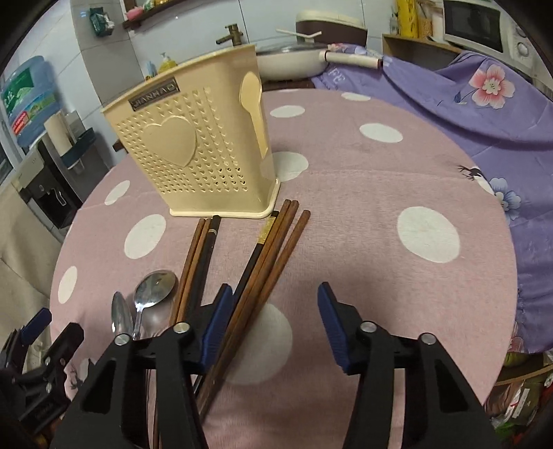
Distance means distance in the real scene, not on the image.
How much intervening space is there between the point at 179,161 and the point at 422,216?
236 millimetres

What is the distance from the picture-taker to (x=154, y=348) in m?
0.07

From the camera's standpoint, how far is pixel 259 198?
0.20 m

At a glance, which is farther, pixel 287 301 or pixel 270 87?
pixel 270 87

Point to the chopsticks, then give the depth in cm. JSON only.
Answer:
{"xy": [276, 255], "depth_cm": 17.6}

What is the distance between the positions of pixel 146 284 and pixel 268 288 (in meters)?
0.12

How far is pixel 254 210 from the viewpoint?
207 millimetres

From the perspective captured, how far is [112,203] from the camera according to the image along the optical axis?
0.991ft

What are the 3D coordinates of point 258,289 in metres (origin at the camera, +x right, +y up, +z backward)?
(-0.014, -0.043, -0.157)

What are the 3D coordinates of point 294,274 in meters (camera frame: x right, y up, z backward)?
(0.015, -0.033, -0.166)

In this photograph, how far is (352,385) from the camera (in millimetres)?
105

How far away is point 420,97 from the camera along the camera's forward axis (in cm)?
40.0

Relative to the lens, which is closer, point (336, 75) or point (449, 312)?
point (449, 312)

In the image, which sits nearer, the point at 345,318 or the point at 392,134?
the point at 345,318

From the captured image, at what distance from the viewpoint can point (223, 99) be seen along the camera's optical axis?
0.374 feet

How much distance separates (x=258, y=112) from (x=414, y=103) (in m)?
0.55

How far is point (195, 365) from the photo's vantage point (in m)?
0.06

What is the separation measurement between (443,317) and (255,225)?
188 mm
